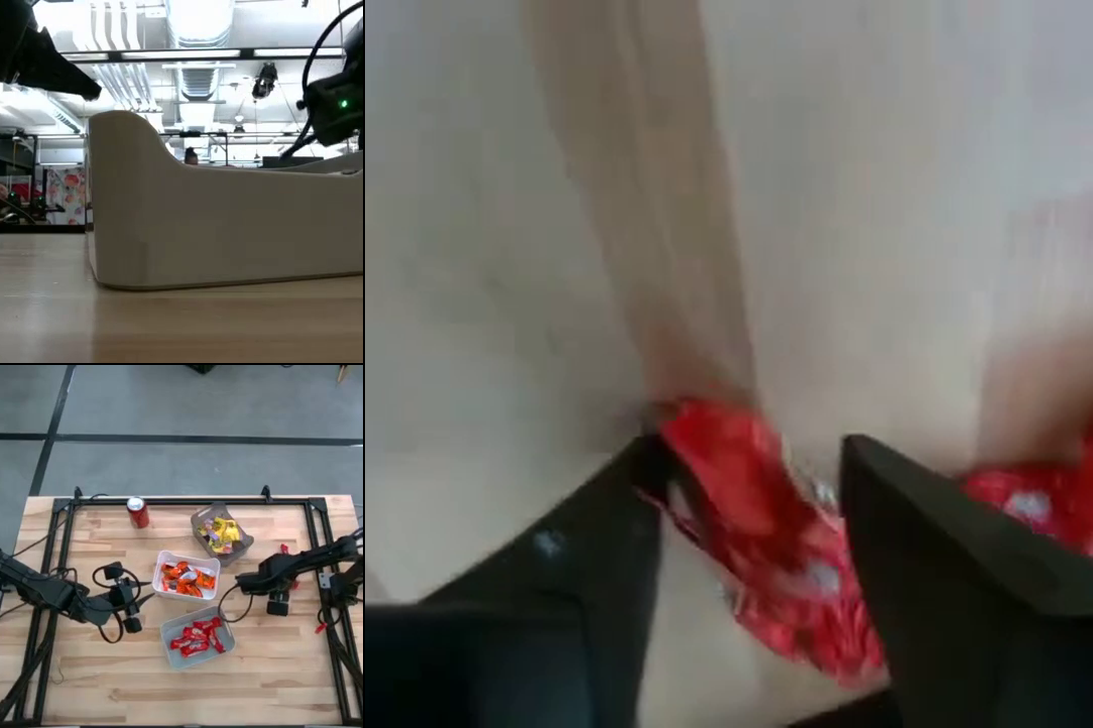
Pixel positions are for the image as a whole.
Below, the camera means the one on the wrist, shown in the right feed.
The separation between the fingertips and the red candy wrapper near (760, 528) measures 1 cm.
